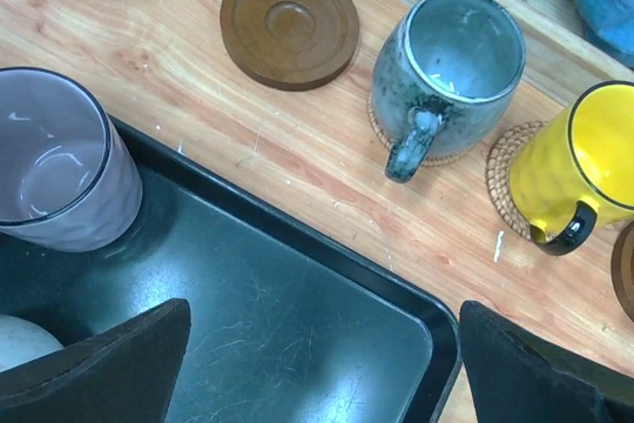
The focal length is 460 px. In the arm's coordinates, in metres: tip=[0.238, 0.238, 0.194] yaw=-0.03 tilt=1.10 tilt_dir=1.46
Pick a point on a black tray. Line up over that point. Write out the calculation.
Black tray: at (319, 368)
Spot straight below the gripper: (292, 337)
Error right in the image ≈ 0.020 m
Error up in the image ≈ -0.021 m
Image right, in the arm's axes = (cos(yaw), sin(yaw)) = (cos(-0.03), sin(-0.03)) = (1.000, -0.030)
Image up, in the arm's axes = (-sin(yaw), cos(yaw)) = (0.030, 1.000)
Move = error right · image right + error up · image up = 0.020 · (1.000, -0.030) + (-0.021) · (0.030, 1.000) = (0.019, -0.022) m
Goal = tip + move = (0.238, 0.238) + (0.019, -0.022) = (0.257, 0.216) m
Distance to move = √(0.019² + (-0.022)²) = 0.029 m
Lined up before the move (within 0.02 m)? 0.029 ≥ 0.02, so no
